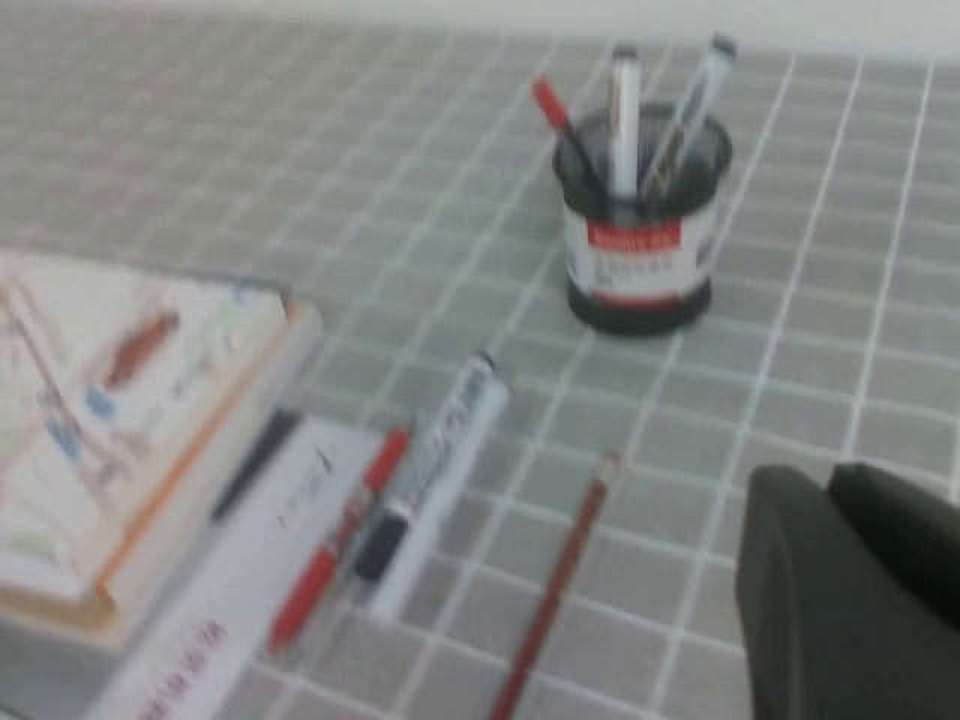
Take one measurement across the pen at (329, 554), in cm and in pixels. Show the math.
Physical size: about 13.4 cm
Edge pixels: (271, 652), (407, 426)
Size in pixels = sqrt((407 - 271)^2 + (652 - 426)^2) = 264 px
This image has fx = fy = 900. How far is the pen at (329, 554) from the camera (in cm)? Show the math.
Depth = focal length * physical size / size in pixels = 900 * 13.4 / 264 = 45.7 cm
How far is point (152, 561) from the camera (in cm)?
42.0
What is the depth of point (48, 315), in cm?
51.3
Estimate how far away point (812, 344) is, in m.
0.501
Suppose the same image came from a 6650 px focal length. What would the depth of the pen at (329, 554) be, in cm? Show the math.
Depth = focal length * physical size / size in pixels = 6650 * 13.4 / 264 = 337.5 cm
